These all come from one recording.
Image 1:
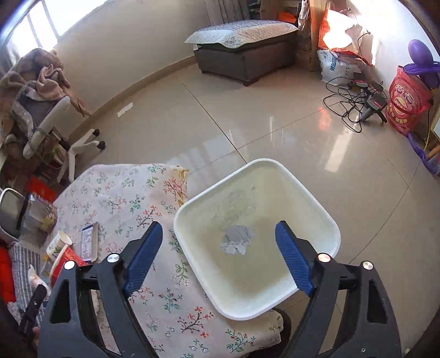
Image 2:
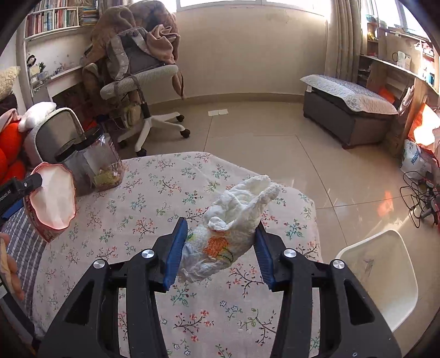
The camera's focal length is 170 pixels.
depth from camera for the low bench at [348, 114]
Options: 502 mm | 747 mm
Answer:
747 mm
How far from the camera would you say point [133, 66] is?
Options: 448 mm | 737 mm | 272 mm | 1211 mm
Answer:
737 mm
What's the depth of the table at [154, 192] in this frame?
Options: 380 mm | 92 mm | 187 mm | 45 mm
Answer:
380 mm
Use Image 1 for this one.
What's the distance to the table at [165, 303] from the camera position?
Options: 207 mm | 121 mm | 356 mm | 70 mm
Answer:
207 mm
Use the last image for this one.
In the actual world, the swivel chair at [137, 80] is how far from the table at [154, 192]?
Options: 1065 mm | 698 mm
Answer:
698 mm
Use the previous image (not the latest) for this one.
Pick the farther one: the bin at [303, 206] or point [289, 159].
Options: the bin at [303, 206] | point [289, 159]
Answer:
point [289, 159]
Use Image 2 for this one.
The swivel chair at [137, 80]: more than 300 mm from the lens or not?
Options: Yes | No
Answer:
Yes
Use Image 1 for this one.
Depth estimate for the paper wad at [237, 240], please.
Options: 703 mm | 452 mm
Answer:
452 mm
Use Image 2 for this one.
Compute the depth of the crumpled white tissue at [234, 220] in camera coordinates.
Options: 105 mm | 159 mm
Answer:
105 mm
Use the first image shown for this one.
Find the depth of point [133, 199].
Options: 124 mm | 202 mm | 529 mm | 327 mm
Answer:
327 mm
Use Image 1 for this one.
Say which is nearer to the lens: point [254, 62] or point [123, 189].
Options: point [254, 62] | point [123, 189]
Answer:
point [123, 189]
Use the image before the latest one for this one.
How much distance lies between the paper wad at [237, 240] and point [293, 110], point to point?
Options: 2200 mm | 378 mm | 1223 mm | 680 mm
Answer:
680 mm
